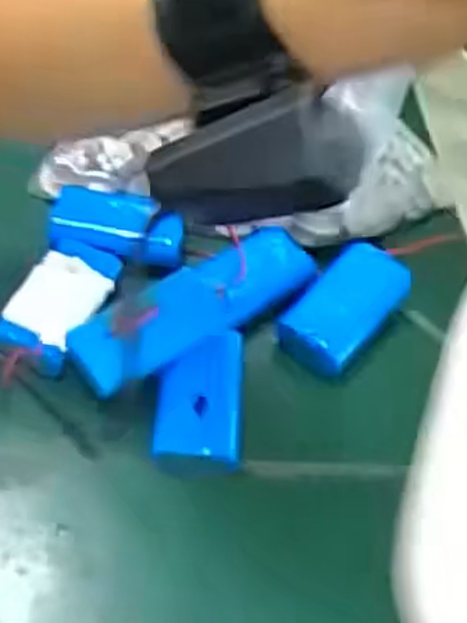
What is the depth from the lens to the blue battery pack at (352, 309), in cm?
45.1
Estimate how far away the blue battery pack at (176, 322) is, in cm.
43.0
